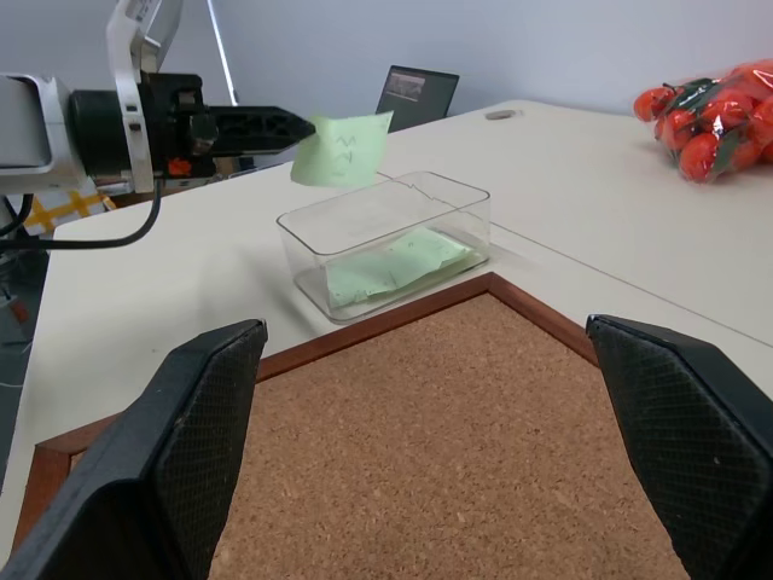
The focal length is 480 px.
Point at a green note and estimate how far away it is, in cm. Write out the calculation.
Position in the image: (342, 156)
Opposite edges: (300, 148), (384, 148)
Span in pixels = 384 - 300 = 84 px
Physical span ≈ 5.7 cm
Depth = focal length * physical span / span in pixels = 480 * 5.7 / 84 = 32.6 cm
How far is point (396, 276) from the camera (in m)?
0.347
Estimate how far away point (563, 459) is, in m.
0.201
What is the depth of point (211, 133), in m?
0.265
